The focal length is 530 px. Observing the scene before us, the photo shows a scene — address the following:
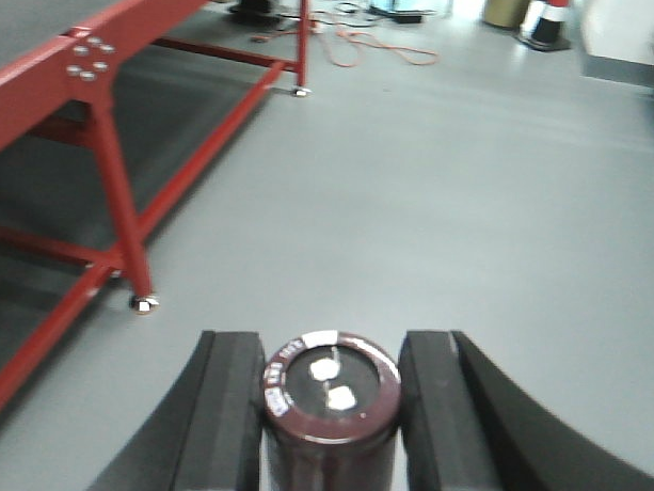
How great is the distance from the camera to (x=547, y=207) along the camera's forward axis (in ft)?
6.17

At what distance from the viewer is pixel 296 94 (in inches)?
94.44

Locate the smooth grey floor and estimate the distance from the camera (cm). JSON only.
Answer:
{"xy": [469, 178], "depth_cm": 198.4}

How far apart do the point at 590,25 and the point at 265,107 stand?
1757 millimetres

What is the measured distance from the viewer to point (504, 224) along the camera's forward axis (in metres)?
1.80

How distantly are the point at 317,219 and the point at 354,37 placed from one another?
5.026ft

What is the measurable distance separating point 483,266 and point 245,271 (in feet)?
2.44

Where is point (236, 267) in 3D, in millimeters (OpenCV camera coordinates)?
(-277, 67, 1612)

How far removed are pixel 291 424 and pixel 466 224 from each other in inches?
69.17

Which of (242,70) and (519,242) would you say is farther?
(242,70)

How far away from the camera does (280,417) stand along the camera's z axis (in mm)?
111

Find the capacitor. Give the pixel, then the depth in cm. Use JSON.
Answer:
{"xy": [332, 402], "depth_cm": 11.6}

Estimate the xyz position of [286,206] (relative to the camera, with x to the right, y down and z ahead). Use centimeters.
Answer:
(-14.0, -13.6, 182.3)

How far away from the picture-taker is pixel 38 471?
3.819 feet

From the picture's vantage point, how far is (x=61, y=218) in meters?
1.71

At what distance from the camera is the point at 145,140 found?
2064 mm

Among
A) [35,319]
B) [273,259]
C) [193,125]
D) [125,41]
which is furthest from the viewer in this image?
[193,125]

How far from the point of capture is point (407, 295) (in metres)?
1.56

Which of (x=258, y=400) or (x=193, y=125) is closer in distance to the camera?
(x=258, y=400)
